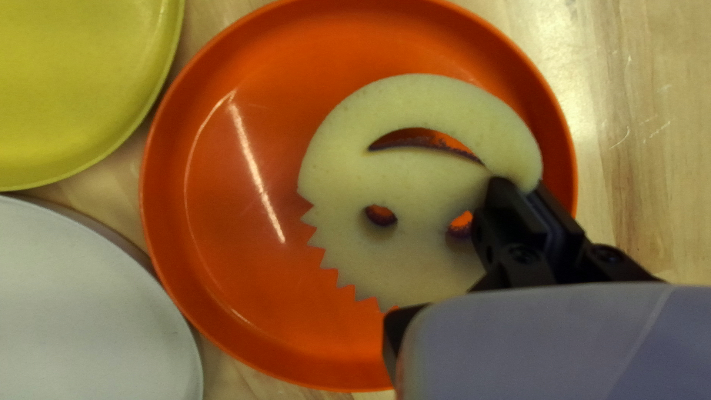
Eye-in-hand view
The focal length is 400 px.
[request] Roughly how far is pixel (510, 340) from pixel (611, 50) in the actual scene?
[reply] 8.5 inches
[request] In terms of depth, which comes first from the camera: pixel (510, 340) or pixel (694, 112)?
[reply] Pixel (510, 340)
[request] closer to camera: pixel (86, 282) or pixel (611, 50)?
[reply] Pixel (611, 50)
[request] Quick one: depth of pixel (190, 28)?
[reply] 8.4 inches
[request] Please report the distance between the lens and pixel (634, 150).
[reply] 9.3 inches
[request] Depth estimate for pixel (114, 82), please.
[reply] 8.6 inches
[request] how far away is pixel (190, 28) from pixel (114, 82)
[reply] 2.1 inches
